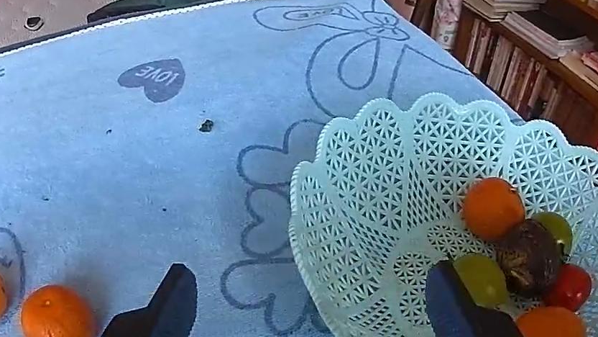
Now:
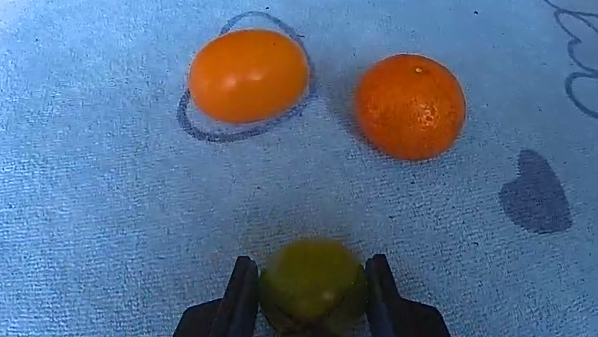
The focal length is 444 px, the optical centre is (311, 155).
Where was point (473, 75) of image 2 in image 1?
[134, 280]
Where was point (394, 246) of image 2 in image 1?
out of view
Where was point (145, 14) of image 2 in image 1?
out of view
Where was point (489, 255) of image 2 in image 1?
out of view
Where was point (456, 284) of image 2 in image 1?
out of view
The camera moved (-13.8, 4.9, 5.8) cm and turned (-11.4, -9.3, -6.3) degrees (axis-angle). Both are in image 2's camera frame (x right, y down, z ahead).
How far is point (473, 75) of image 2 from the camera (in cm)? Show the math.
In image 1: (134, 280)
Lens distortion: too large to triangulate
Depth ≈ 19.1 cm
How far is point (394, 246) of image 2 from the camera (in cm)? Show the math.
In image 1: out of view, so can't triangulate
Depth ≈ 14.1 cm
